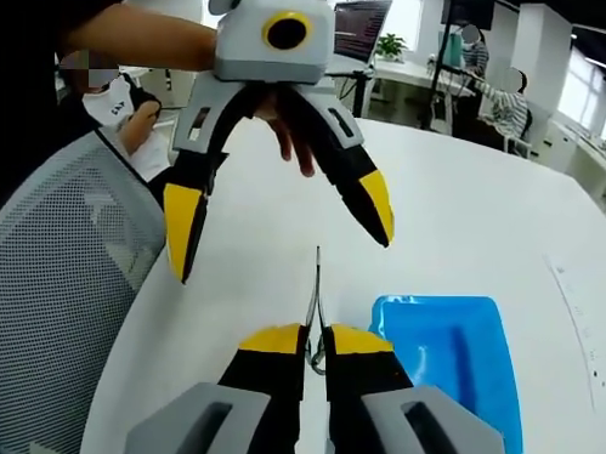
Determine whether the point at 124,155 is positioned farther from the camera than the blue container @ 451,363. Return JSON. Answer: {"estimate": true}
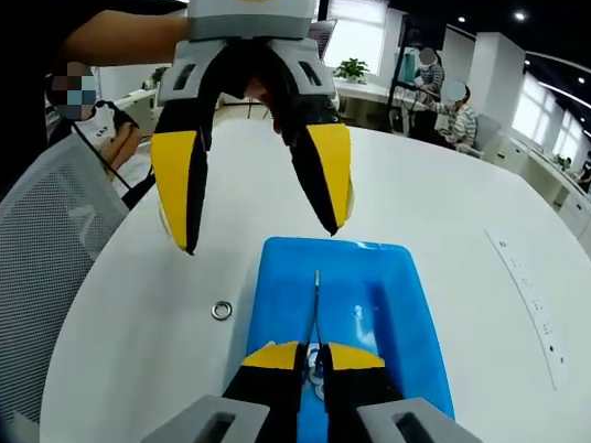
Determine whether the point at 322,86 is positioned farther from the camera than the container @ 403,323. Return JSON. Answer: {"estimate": false}
